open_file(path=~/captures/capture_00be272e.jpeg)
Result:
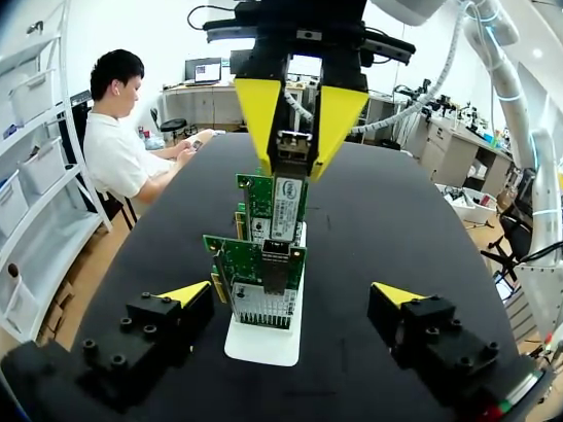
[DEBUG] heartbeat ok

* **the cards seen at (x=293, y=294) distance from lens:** 154 mm
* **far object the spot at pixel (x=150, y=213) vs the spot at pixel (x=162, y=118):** the spot at pixel (x=162, y=118)
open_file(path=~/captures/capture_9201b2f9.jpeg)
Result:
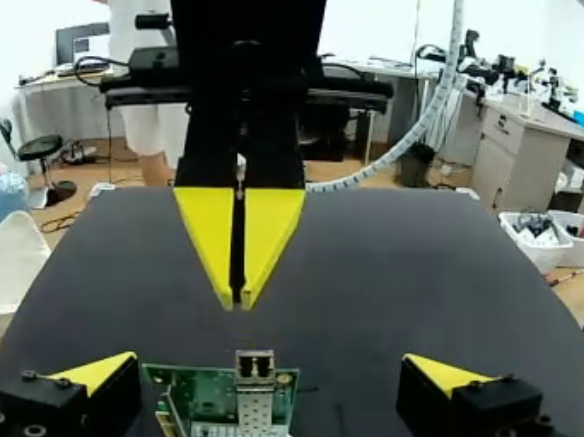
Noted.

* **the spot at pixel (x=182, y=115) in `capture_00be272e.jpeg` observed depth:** 2722 mm
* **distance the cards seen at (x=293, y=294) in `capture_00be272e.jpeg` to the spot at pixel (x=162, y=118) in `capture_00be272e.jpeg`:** 2898 mm
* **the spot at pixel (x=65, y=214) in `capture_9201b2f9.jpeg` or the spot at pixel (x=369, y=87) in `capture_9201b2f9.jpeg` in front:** the spot at pixel (x=369, y=87) in `capture_9201b2f9.jpeg`
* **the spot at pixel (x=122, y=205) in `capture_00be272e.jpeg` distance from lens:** 1042 mm
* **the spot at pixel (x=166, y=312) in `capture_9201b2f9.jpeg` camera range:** 346 mm
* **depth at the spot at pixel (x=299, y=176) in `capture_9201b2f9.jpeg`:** 134 mm
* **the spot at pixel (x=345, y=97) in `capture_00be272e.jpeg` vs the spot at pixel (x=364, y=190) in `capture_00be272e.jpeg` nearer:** the spot at pixel (x=345, y=97) in `capture_00be272e.jpeg`
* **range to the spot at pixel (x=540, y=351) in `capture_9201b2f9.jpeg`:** 316 mm
